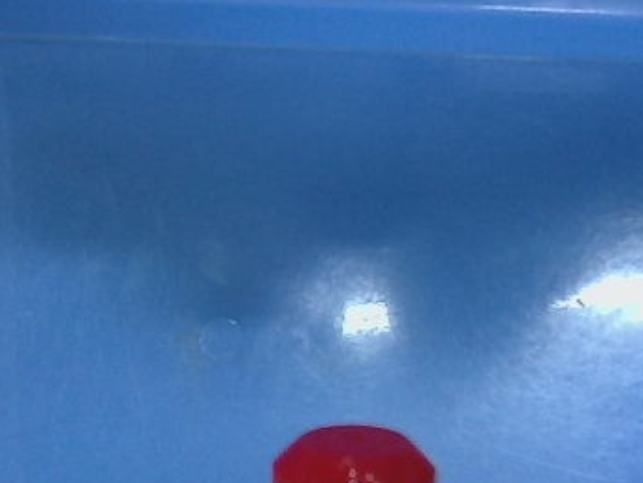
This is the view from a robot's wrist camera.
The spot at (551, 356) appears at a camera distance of 32.8 centimetres.
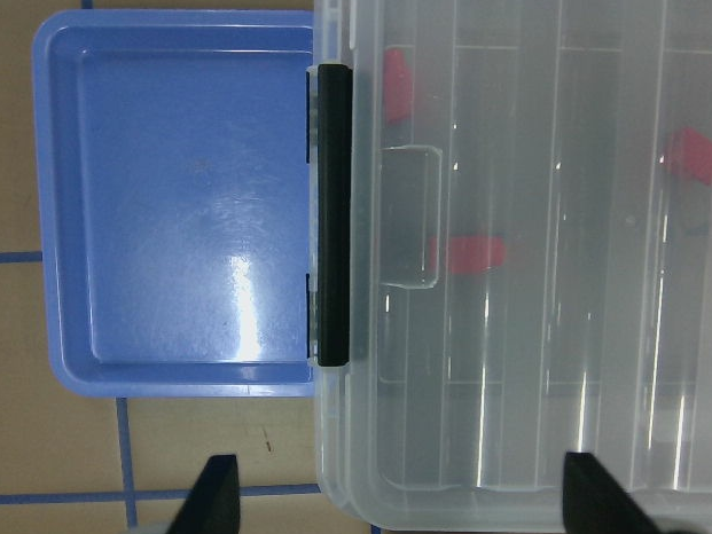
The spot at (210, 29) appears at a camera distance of 45.2 centimetres.
